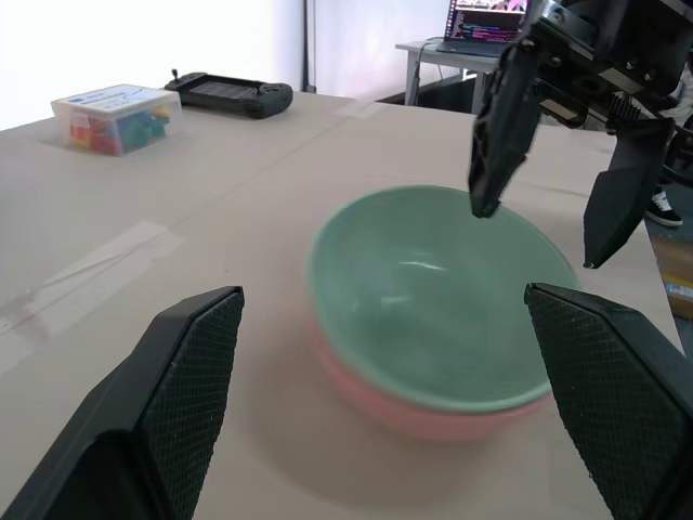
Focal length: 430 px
**Compared to pixel (x=311, y=248), how much farther from the lens is pixel (x=70, y=307) (centimetres)?**
8.0 cm.

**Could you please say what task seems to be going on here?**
Robot arms stacking or unstacking bowls.

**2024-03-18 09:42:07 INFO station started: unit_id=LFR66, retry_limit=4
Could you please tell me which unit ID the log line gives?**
LFR66

**How far is pixel (x=311, y=248) to the pink bowl at pixel (x=433, y=417) (centimetres)?**
9.6 cm.

**Pixel (x=459, y=273) and pixel (x=430, y=326): distance (centimetres)?**
3.8 cm.

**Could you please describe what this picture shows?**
A green bowl sits inside a pink bowl on a table, with black robot grippers around them and a clear box, a handheld device and a laptop in the background.

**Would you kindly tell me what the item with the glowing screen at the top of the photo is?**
It is an open laptop.

